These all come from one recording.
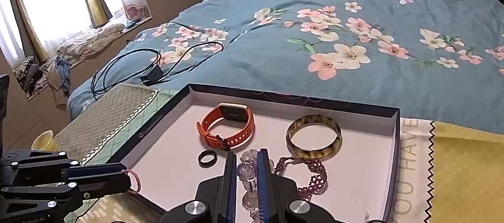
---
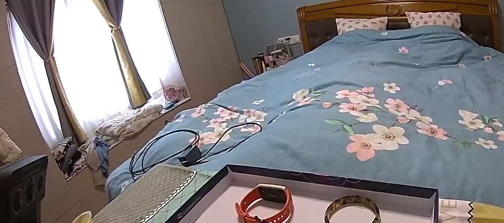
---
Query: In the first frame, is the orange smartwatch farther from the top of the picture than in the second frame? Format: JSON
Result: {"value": "no"}
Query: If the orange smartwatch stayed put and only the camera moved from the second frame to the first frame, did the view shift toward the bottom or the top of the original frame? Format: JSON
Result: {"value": "the bottom"}
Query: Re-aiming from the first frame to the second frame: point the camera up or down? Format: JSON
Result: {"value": "up"}
